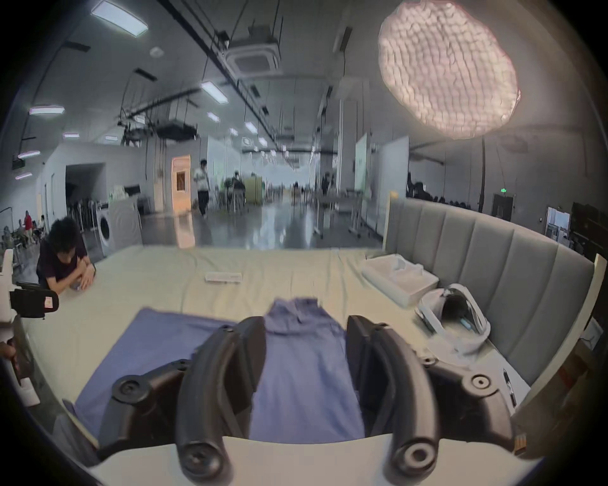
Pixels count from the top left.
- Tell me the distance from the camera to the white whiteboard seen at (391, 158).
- The depth is 108.8 inches.
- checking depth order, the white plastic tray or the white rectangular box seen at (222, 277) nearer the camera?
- The white plastic tray, I think.
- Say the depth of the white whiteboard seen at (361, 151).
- It's roughly 150.6 inches from the lens.
